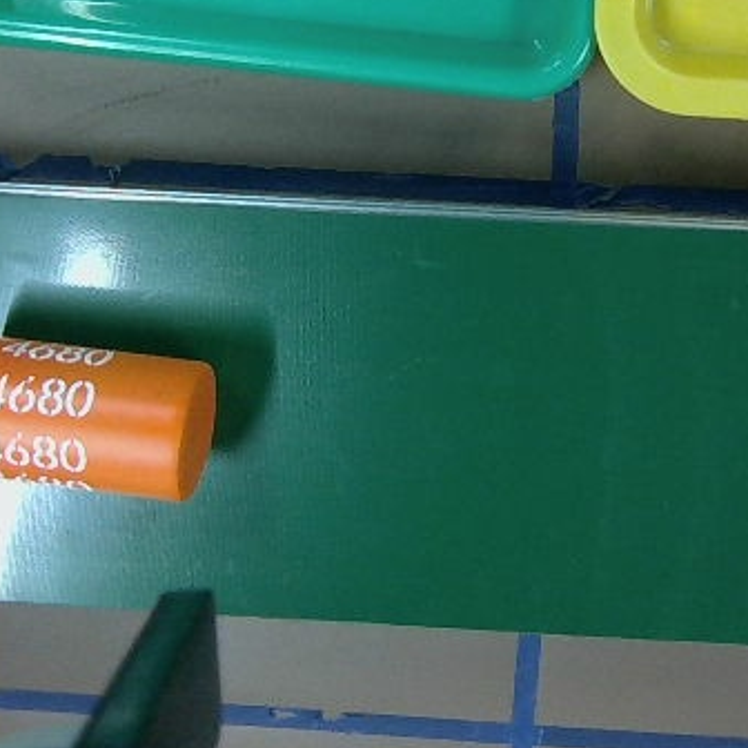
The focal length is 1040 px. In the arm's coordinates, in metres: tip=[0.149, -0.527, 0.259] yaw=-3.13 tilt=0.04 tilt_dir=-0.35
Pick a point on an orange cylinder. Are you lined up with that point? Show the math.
Orange cylinder: pixel (50, 412)
Going straight down, the gripper lands at: (504, 351)
Gap right in the image ~ -0.142 m
Gap up in the image ~ -0.011 m
Image right, in the arm's axes = (cos(yaw), sin(yaw)) = (cos(-3.13), sin(-3.13)) = (-1.000, -0.012)
Image up, in the arm's axes = (-sin(yaw), cos(yaw)) = (0.012, -1.000)
Move = gap right * image right + gap up * image up = -0.142 * (-1.000, -0.012) + (-0.011) * (0.012, -1.000) = (0.142, 0.013) m
Target = tip + move = (0.149, -0.527) + (0.142, 0.013) = (0.291, -0.514) m
Distance to move = sqrt(0.142**2 + 0.013**2) = 0.143 m
Lined up (within 0.02 m)? 0.143 >= 0.02, so no
